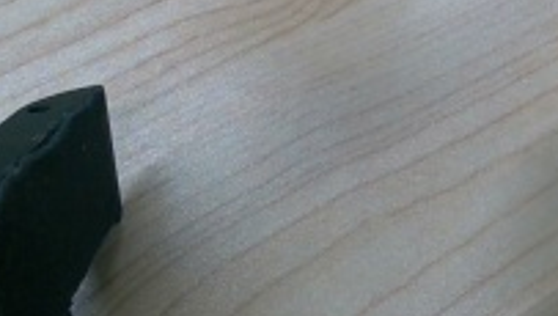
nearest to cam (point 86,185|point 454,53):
point 86,185
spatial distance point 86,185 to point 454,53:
7 cm
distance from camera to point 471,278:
10 cm
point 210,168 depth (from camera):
11 cm
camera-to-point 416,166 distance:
11 cm
